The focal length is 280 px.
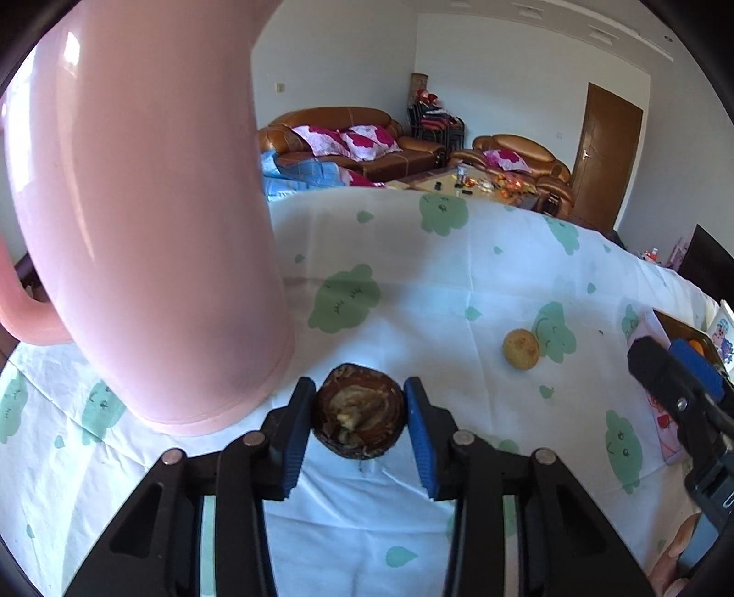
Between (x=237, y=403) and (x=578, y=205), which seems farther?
(x=578, y=205)

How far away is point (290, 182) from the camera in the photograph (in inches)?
36.67

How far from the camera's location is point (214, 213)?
0.301ft

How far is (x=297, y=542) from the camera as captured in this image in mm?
95

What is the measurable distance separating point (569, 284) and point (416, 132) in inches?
157.86

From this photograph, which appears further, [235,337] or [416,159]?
[416,159]

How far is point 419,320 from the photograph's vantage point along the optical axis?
8.03 inches

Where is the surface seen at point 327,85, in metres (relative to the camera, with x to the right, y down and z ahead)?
(-0.339, -2.437, 2.253)

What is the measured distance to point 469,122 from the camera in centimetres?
317.6

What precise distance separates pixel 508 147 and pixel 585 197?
1.42 meters

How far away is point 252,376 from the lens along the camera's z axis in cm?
13.9

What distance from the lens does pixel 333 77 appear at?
2.24m

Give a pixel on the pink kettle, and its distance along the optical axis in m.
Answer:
(152, 229), 0.073 m

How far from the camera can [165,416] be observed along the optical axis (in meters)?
0.12

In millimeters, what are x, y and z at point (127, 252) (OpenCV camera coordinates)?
(-79, -21, 70)

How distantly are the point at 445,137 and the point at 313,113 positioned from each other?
1898 mm

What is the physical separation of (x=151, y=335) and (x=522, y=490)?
14.3 centimetres

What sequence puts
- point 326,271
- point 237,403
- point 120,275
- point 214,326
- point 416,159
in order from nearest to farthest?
1. point 120,275
2. point 214,326
3. point 237,403
4. point 326,271
5. point 416,159
